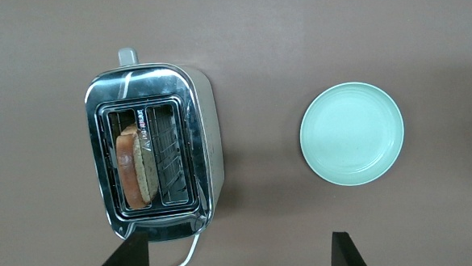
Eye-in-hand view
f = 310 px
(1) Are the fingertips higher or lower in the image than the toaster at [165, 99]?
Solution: lower
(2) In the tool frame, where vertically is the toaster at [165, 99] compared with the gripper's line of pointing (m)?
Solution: 0.069 m up
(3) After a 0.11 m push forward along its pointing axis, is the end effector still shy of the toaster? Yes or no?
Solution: yes
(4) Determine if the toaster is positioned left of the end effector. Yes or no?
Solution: yes
